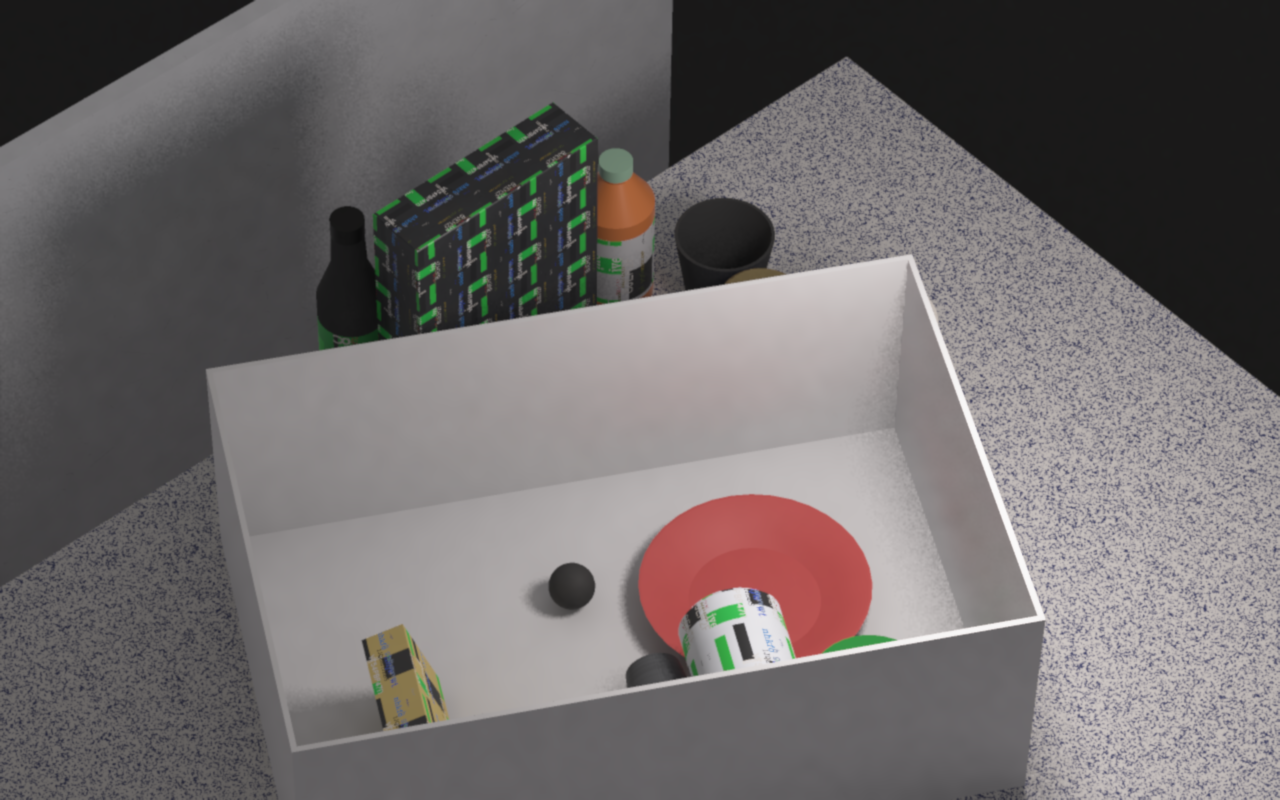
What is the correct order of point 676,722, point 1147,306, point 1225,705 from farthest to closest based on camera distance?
point 1147,306
point 1225,705
point 676,722

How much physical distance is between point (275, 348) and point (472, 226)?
643 millimetres

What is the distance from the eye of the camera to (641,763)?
3.641 metres

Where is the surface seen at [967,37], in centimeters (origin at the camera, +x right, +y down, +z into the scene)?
(39.0, -43.1, 548.5)

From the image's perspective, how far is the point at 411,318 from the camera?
3.891m

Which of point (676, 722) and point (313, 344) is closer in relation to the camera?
point (676, 722)

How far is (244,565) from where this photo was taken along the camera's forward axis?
3708 millimetres

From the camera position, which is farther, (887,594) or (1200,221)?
(1200,221)

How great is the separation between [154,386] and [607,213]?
555 mm

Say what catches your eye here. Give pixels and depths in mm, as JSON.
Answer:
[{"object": "cup", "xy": [722, 241], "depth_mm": 4127}, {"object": "bottle", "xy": [624, 230], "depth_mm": 4038}]

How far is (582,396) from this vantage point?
3908mm

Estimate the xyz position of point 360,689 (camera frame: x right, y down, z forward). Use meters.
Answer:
(-0.233, 0.241, 3.839)

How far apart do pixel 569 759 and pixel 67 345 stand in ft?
2.733

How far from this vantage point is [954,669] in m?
3.642

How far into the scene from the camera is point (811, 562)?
3926 mm

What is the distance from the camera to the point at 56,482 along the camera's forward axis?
4.335 metres

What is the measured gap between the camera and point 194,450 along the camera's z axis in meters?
4.460

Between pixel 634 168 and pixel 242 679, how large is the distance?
1026 millimetres
